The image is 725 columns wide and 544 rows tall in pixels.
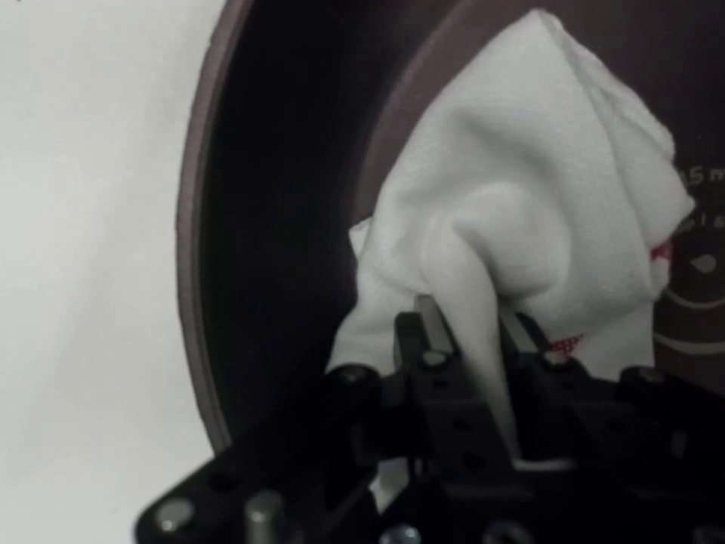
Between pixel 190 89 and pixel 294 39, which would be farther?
pixel 190 89

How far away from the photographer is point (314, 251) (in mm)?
190

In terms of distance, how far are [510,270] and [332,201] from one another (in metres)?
0.067

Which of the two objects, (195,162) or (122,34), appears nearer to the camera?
(195,162)

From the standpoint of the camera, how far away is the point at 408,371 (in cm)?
12.4

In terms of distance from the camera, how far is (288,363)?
0.611 feet

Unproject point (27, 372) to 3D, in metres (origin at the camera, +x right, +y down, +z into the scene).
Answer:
(-0.134, 0.040, 0.221)

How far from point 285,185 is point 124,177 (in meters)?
0.073

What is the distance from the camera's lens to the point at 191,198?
0.491ft

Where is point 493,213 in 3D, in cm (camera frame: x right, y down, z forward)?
(3.6, -1.6, 15.3)

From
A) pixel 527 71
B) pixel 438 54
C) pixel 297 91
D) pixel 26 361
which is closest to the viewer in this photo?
pixel 527 71

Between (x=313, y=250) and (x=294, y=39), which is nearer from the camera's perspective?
(x=294, y=39)

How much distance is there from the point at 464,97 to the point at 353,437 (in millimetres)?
92

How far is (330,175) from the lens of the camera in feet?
0.613

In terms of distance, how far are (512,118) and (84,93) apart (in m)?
0.155

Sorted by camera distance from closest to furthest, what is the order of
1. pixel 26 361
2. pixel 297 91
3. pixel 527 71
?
pixel 527 71
pixel 297 91
pixel 26 361

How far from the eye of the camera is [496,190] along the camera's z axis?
6.05 inches

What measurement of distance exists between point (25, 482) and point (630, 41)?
28.3 cm

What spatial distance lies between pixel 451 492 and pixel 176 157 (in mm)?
164

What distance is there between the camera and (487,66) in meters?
0.148

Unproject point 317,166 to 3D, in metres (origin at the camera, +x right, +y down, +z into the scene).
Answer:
(-0.015, -0.035, 0.182)

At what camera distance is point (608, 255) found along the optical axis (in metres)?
0.151

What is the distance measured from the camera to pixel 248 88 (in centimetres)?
15.3
